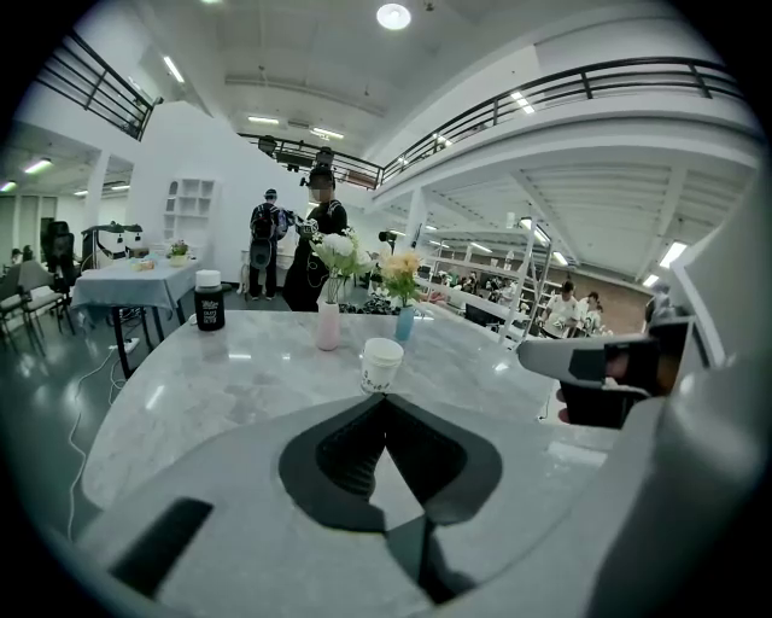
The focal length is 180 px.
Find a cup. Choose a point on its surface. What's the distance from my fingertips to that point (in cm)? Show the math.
Where the fingertips would meet: pixel (397, 388), depth: about 11.0 cm
Cup: pixel (381, 363), depth: about 30.0 cm
Forward = object depth - fingertip depth = 30.0 - 11.0 = 19.0 cm
Right of the fingertips: about -1.4 cm
Down from the fingertips: about 4.7 cm
Total distance = sqrt(forward^2 + right^2 + down^2) = sqrt(19.0^2 + (-1.4)^2 + 4.7^2) = 19.6 cm
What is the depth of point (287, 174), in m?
2.73
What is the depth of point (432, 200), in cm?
317.3
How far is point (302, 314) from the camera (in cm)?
65.4
